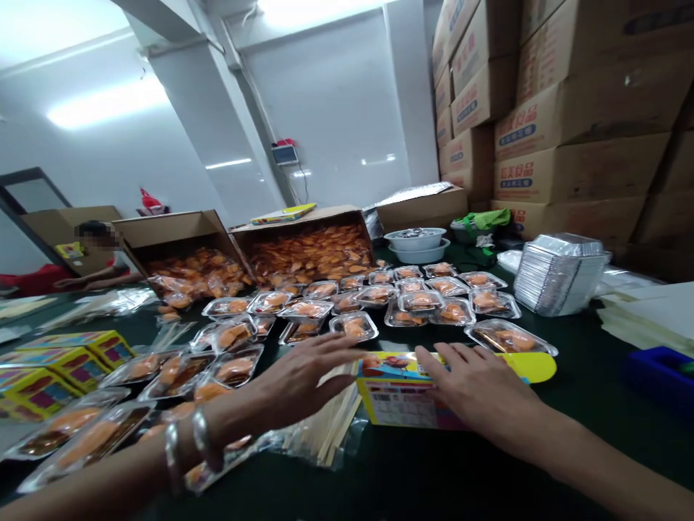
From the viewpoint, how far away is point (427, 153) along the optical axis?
69.01 inches

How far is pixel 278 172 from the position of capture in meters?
2.013

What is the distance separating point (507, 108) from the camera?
872mm

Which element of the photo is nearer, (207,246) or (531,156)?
(531,156)

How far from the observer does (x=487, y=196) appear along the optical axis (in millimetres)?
1214

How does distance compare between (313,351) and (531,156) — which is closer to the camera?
(313,351)

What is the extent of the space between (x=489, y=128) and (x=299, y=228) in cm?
112.0

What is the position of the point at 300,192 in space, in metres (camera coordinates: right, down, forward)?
(-0.436, -0.848, 2.185)

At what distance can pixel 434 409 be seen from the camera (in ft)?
0.925

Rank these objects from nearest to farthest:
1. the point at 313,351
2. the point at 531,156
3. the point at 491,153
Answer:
the point at 313,351
the point at 531,156
the point at 491,153

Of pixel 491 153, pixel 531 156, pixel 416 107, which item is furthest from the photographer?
pixel 416 107

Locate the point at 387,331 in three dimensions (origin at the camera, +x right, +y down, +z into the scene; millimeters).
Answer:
(95, 219, 522)

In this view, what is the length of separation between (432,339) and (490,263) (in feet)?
1.641

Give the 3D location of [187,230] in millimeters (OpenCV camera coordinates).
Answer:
(-700, -175, 1058)

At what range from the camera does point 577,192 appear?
0.741 metres

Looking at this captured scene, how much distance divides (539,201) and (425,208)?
0.941 m

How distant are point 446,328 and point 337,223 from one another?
2.840ft

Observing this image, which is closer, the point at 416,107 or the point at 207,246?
the point at 207,246

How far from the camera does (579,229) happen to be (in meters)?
0.815

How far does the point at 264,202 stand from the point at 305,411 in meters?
2.157

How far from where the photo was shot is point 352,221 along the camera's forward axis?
1.150 meters

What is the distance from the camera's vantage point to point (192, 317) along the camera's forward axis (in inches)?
35.65

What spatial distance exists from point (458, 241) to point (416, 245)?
49.8 centimetres
